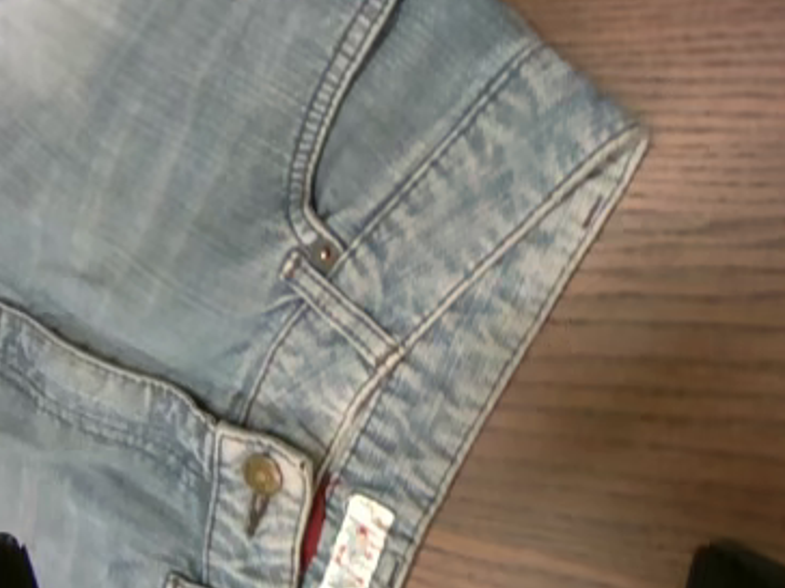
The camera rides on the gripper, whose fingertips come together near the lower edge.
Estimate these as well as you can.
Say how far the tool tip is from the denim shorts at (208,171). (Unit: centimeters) ~21.8 centimeters
